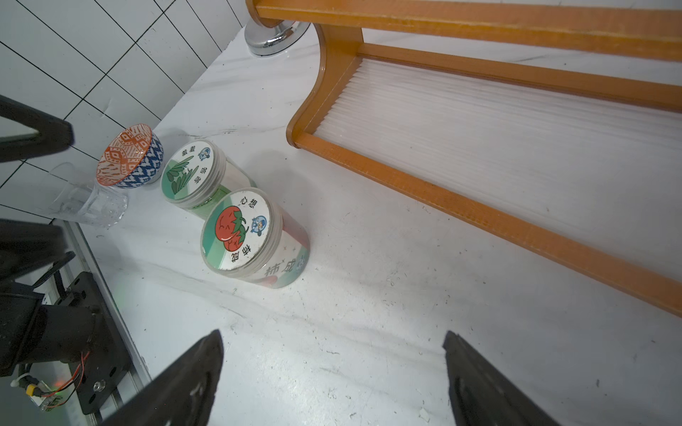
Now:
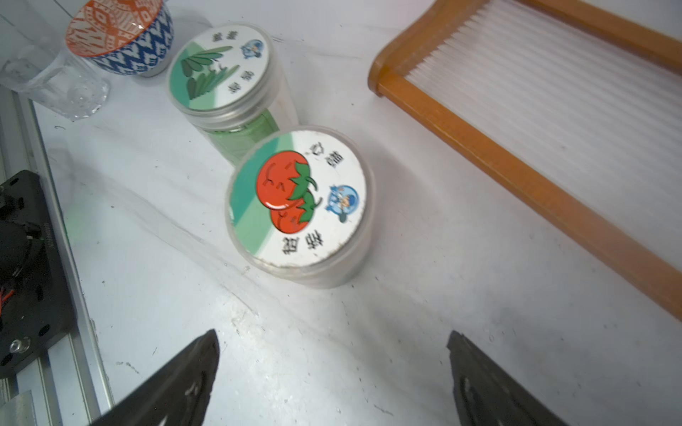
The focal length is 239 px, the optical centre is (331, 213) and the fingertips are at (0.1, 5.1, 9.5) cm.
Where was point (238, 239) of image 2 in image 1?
[209, 262]
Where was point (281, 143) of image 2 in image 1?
[225, 203]
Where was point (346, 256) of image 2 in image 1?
[266, 253]
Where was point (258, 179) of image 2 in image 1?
[215, 227]
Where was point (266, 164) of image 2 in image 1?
[219, 218]
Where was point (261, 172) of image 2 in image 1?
[217, 223]
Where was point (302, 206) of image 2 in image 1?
[239, 234]
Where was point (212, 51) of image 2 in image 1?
[183, 162]
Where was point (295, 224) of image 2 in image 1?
[236, 245]
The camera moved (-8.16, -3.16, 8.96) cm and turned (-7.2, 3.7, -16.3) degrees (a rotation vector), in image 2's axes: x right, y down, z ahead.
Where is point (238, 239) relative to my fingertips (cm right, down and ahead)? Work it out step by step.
In image 1: (209, 262)
Lens distortion: small
With the camera's turn undone = (209, 262) rotated by (7.2, -3.7, 16.3) degrees = (185, 194)
Shift in x = 185 - 238 = -53 px
Pixels from centre = 185 - 331 = -146 px
Depth = (focal length · move right - pixels from centre · move ahead) / shift = (239 · (-8.16) - (-146) · 8.96) / (-53) = (-1950.24 - (-1308.16)) / (-53) = -642.08 / (-53) = 12.1 cm
Right of the camera = (x - centre x) · depth / focal length = (238 - 331) · 12.1 / 239 = -4.7 cm
Down from the camera = (y - centre y) · depth / focal length = (239 - 213) · 12.1 / 239 = 1.3 cm
Offset = (right, down, depth) - fingertips = (-4.7, 1.3, 12.1) - (0.1, 5.1, 9.5) = (-4.8, -3.8, 2.6) cm
Between the fingers? no
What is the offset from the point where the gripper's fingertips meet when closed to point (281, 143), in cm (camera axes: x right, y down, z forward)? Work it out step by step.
In image 1: (225, 203)
Lens distortion: small
With the camera's turn undone = (225, 203) rotated by (7.2, -3.7, 16.3) degrees = (216, 139)
Shift in x = 216 - 281 = -65 px
Pixels from centre = 216 - 331 = -115 px
Depth = (focal length · move right - pixels from centre · move ahead) / shift = (239 · (-8.16) - (-115) · 8.96) / (-65) = (-1950.24 - (-1030.4)) / (-65) = -919.84 / (-65) = 14.2 cm
Right of the camera ≈ -2.9 cm
Down from the camera ≈ -3.8 cm
Offset = (right, down, depth) - fingertips = (-2.9, -3.8, 14.2) - (0.1, 5.1, 9.5) = (-3.0, -8.9, 4.7) cm
Between the fingers? no
